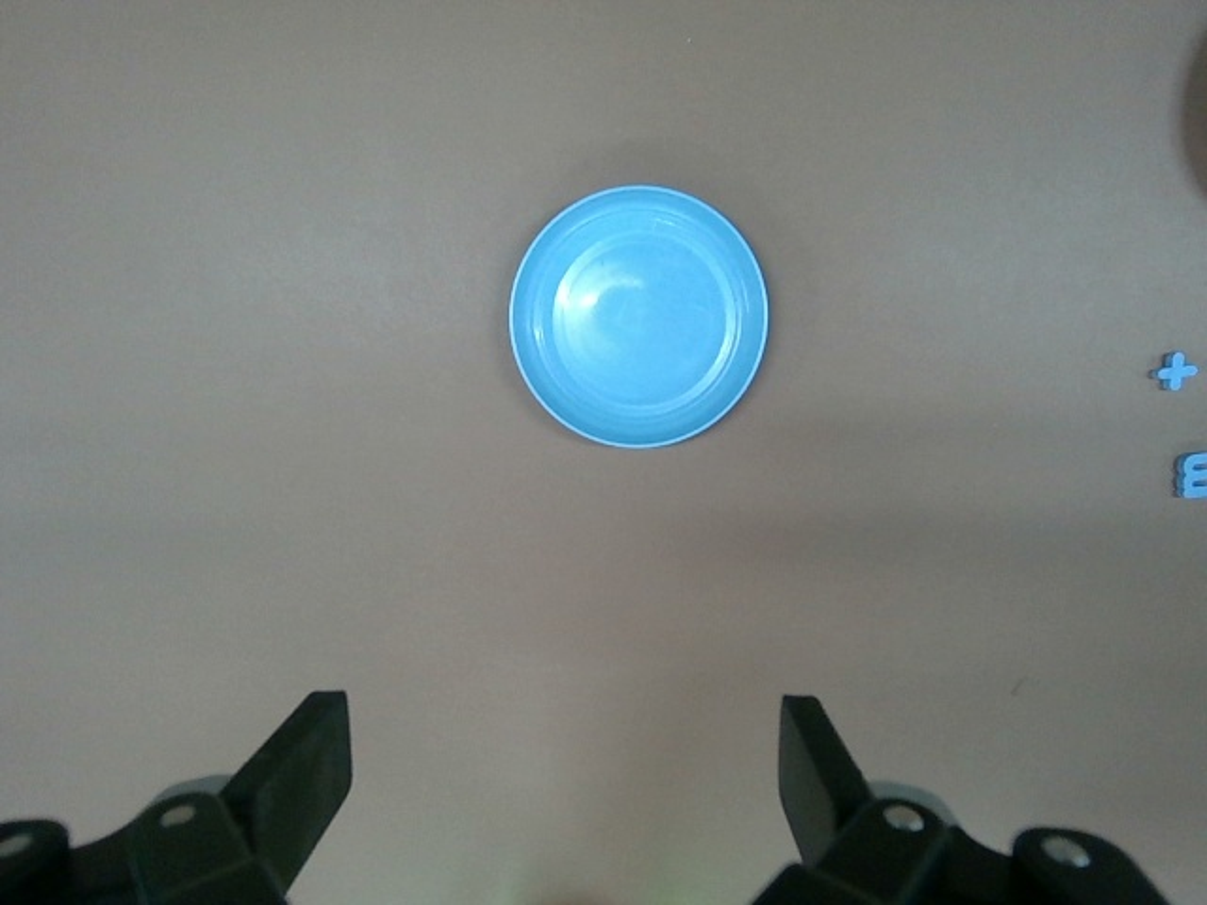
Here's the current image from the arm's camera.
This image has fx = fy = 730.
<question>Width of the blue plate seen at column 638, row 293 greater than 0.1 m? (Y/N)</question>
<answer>Y</answer>
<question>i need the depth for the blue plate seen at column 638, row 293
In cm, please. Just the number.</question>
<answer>58.0</answer>
